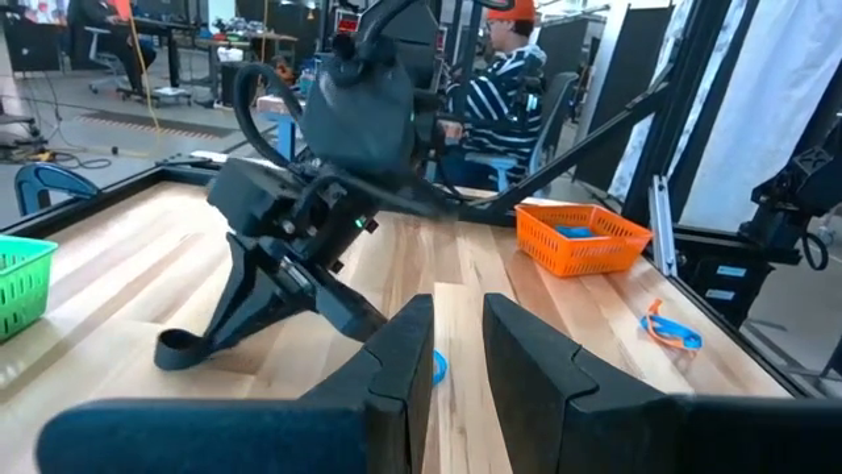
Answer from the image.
(1) How far from the tips of my gripper is the green basket @ (24, 252) in inches?
Solution: Approx. 14.7 inches.
